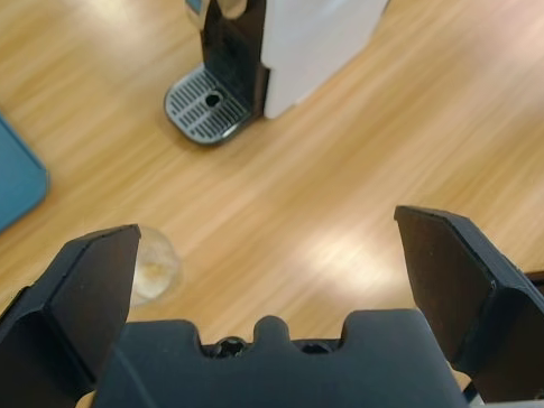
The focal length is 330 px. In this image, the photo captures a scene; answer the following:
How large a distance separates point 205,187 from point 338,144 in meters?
0.17

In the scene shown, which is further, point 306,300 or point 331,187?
point 331,187

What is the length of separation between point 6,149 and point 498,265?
1.522 feet

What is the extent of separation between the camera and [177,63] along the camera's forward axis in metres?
0.43

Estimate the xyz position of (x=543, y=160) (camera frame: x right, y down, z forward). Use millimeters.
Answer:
(364, -57, 455)

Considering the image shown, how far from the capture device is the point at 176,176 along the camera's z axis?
391 mm

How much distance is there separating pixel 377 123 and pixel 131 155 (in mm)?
303

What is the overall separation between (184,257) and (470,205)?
14.02 inches

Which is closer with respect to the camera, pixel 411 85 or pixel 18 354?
pixel 18 354

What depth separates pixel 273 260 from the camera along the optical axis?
1.227 feet

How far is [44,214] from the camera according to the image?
0.36m

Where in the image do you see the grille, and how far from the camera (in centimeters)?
(204, 103), 39.4 centimeters

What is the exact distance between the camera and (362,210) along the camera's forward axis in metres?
0.41

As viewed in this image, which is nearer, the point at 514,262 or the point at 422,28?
the point at 514,262

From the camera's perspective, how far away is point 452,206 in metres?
0.42

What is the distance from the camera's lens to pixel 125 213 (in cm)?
37.1

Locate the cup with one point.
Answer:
(154, 265)

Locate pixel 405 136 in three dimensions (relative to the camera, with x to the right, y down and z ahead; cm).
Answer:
(17.0, -8.5, 44.1)

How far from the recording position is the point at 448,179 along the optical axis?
0.43 metres
